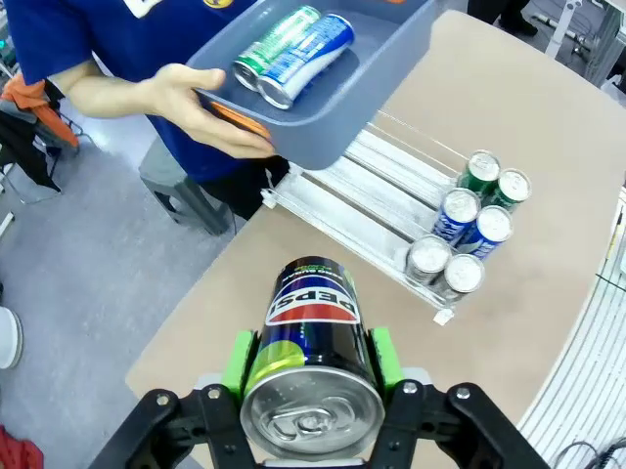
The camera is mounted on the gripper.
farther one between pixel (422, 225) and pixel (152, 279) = Pixel (152, 279)
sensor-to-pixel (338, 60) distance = 40 cm
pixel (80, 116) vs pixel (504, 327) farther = Pixel (80, 116)
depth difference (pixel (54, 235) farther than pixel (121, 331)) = 25 cm
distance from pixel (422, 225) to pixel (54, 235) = 212 cm
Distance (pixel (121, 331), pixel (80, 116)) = 165 cm
